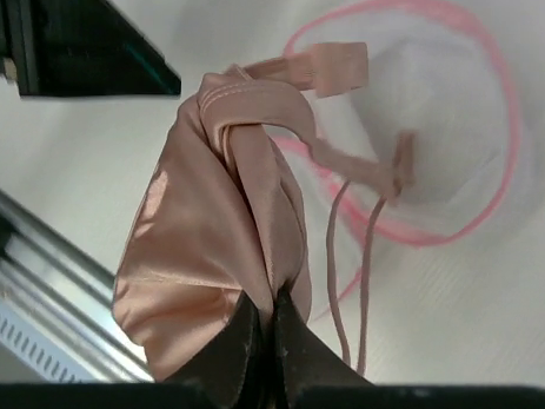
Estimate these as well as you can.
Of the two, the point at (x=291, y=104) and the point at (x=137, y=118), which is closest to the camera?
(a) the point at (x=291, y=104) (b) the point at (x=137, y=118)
a
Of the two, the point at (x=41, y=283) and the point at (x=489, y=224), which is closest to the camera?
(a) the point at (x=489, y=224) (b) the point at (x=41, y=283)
a
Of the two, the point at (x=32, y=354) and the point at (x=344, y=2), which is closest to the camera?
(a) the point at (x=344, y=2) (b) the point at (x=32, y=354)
a
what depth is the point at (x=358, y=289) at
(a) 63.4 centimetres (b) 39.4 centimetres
b
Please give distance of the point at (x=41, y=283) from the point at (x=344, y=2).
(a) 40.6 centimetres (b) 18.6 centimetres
a
